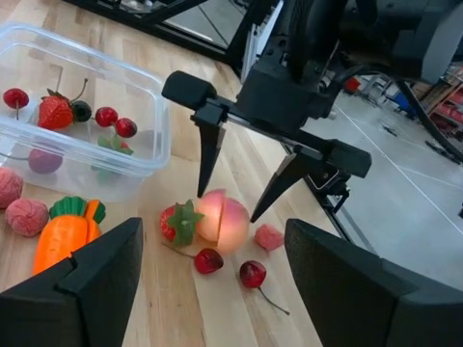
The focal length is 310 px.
Q1. For alignment with the strawberry at 55,110, is a rightward move of the end effector required?
A1. no

Q2. remaining TCP advance to the carrot at 64,234, in mm? Reply in plain English.
A2. The carrot at 64,234: 73 millimeters.

Q3. How should I move, left or right, to get my gripper in line with the carrot at 64,234? Reply in plain English.
A3. Looks like left.

Q4. Forward gap along the gripper's pointing direction between gripper tips and the strawberry at 55,110, in mm? Reply in plain English.
A4. About 217 millimeters.

